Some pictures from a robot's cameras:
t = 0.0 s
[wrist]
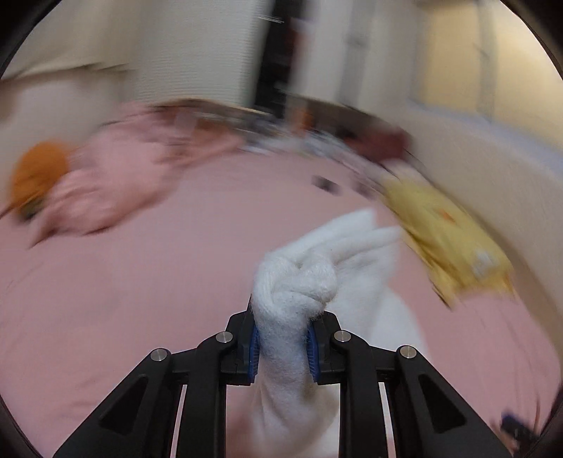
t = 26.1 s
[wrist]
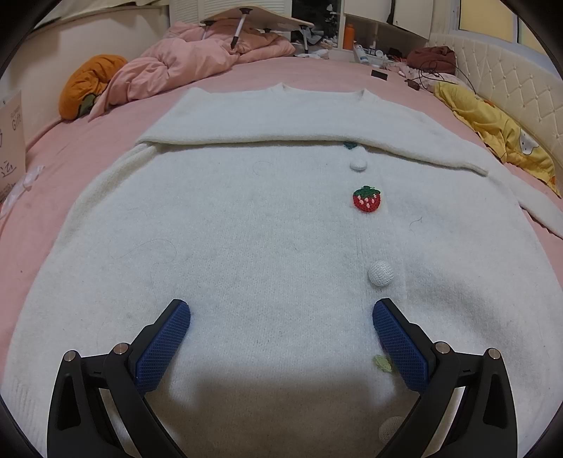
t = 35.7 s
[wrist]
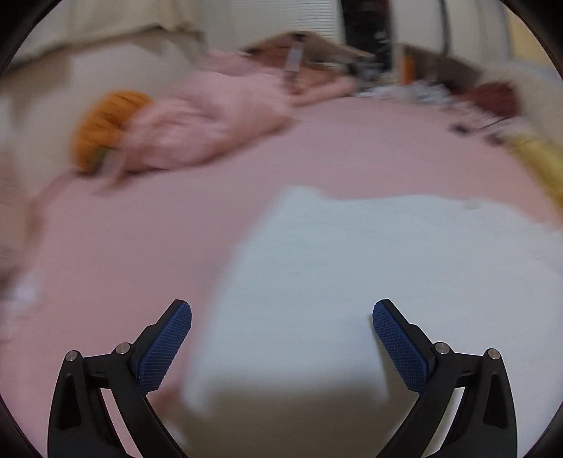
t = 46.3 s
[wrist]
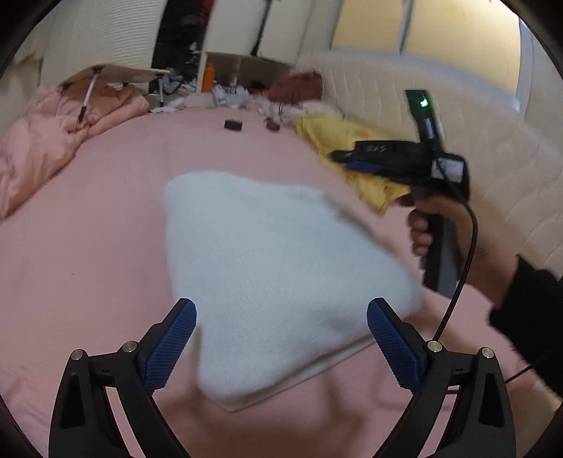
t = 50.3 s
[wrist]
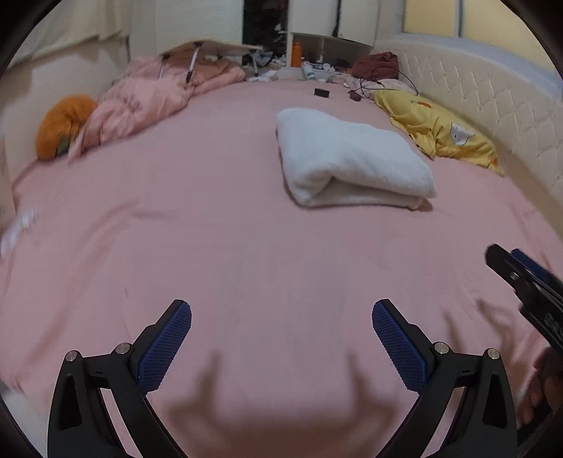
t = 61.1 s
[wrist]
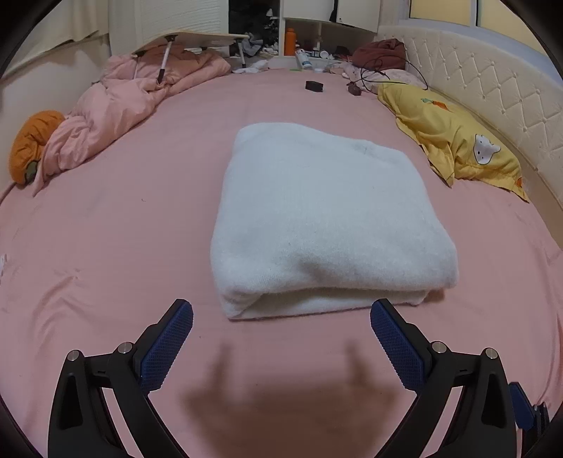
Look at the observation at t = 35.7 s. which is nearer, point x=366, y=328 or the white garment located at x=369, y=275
point x=366, y=328
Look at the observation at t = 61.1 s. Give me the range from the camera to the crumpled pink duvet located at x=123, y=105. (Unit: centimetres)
around 41.9 cm
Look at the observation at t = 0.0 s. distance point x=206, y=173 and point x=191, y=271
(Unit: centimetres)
around 55.2 cm
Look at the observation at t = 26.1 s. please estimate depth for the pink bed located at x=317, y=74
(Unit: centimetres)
around 52.2 cm
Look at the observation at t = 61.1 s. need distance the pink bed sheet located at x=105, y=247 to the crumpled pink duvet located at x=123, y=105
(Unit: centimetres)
around 49.8 cm
